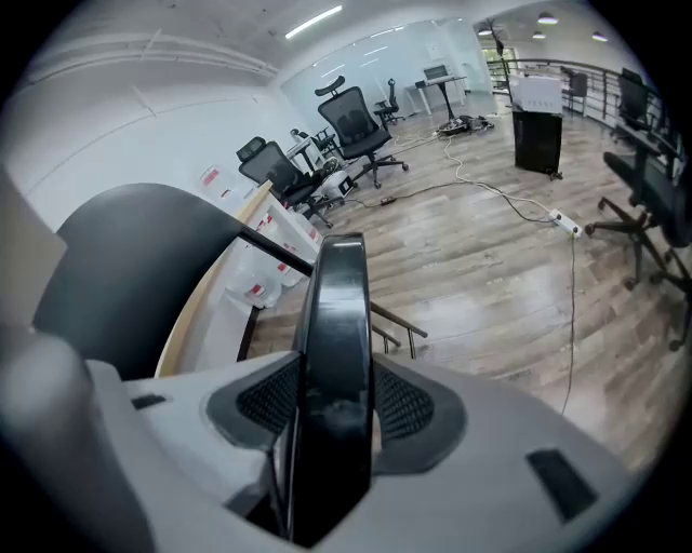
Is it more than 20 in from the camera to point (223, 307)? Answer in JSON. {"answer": true}
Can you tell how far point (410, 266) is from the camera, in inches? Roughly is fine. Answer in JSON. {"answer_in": 36}
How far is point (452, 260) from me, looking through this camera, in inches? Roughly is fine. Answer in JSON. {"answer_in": 31}
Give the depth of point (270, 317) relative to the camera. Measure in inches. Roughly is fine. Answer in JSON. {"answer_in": 54}
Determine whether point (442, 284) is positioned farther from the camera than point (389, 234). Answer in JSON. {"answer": false}
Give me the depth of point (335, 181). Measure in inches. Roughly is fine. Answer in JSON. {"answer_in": 70}
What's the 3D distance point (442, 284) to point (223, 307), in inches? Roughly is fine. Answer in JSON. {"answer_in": 62}
